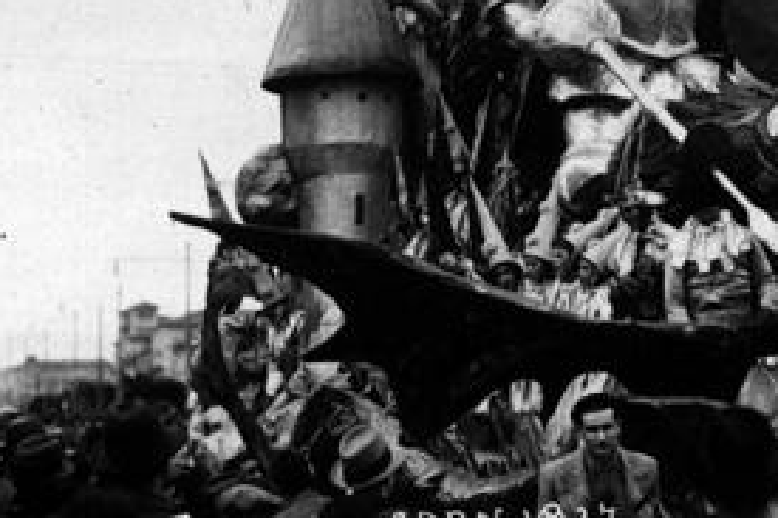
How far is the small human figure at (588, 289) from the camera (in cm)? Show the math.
Edge pixels: (585, 257), (586, 318)
Real size: about 29.6 cm
Apparent size = sqrt((586 - 585)^2 + (318 - 257)^2) = 61 px
Focal length: about 2300 px
Distance from the camera = focal length * real size / apparent size = 2300 * 29.6 / 61 = 1116.1 cm
